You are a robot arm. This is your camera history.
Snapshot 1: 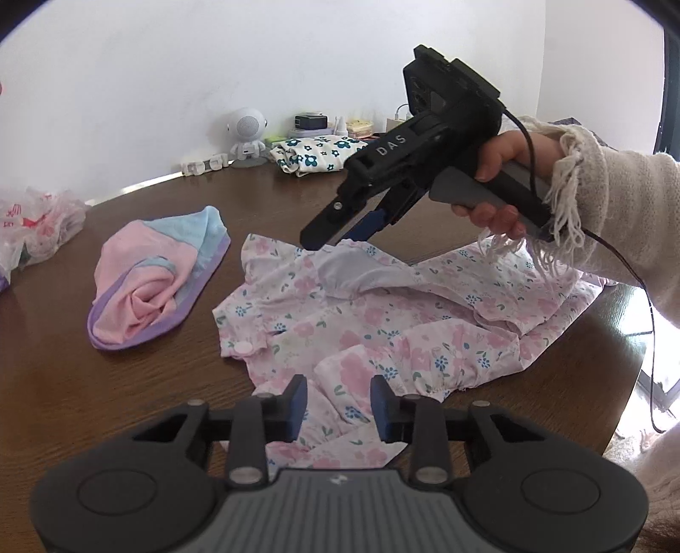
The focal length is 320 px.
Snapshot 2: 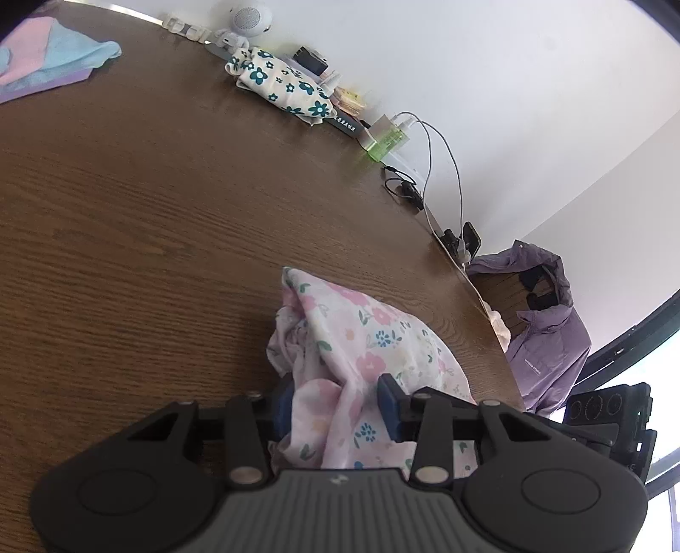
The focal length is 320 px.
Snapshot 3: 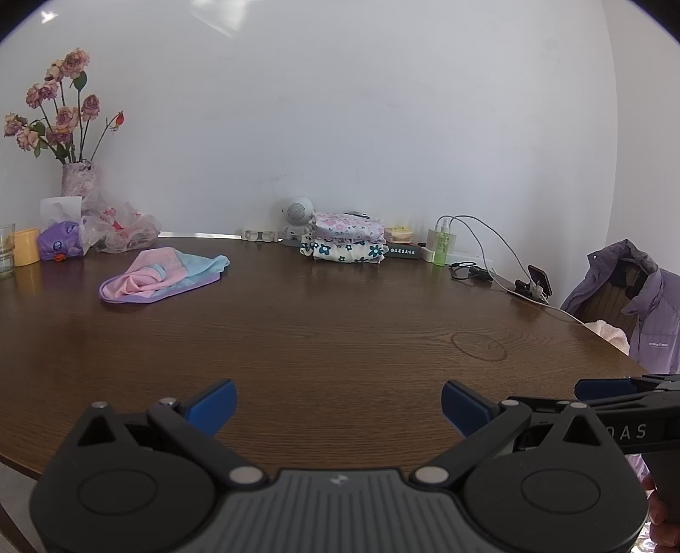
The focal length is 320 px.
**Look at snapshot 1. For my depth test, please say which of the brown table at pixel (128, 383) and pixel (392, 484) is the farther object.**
brown table at pixel (128, 383)

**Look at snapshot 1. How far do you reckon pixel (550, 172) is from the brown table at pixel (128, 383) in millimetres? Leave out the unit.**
356

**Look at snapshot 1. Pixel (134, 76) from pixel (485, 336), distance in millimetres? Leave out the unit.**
751

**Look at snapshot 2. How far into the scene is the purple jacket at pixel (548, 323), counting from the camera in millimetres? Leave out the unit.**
771

